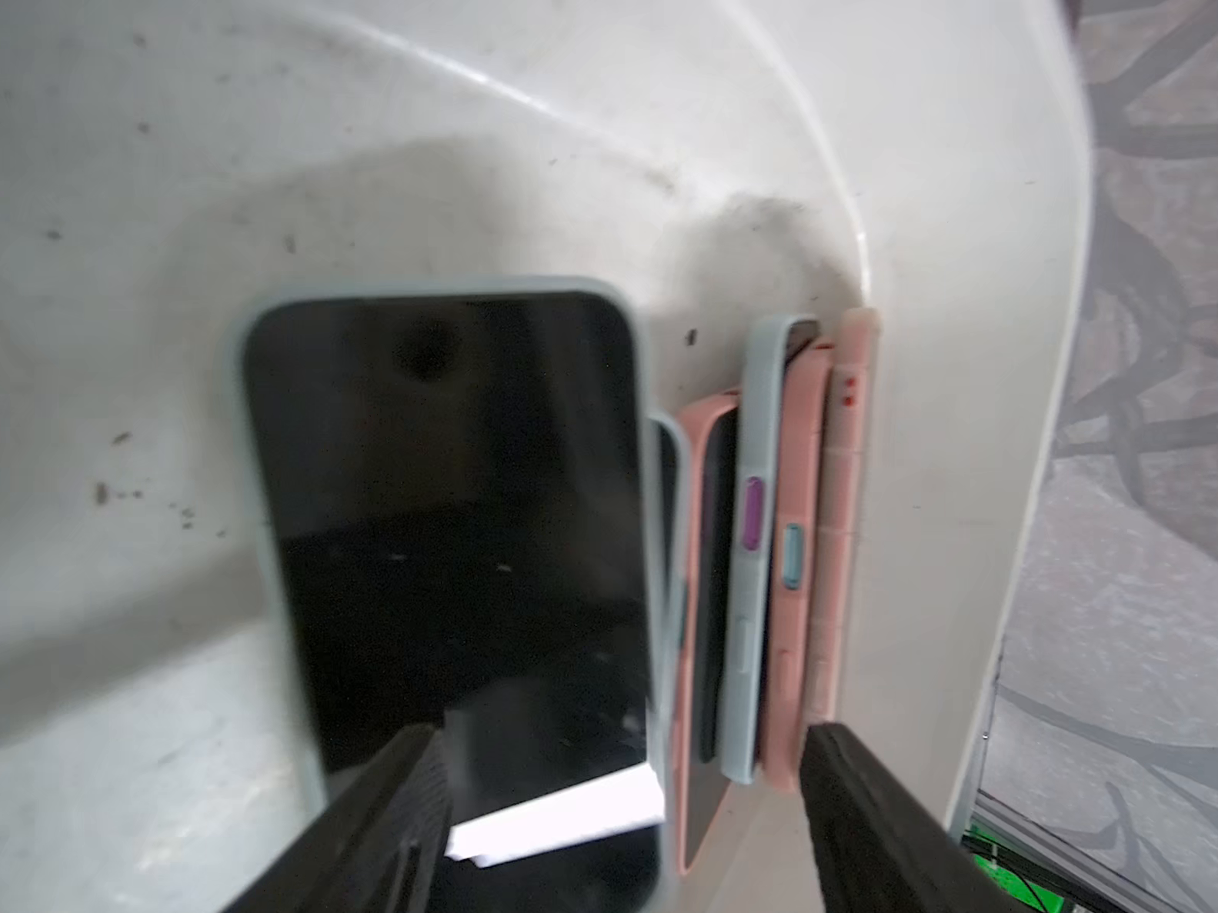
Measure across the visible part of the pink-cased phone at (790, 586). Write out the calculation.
Real span ≈ 14.3 cm
Edges: (775, 786), (809, 347)
Apparent span = √((809 − 775)² + (786 − 347)²) = 440 px
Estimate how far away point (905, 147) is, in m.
0.146
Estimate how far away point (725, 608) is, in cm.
16.5
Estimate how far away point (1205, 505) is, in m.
0.463
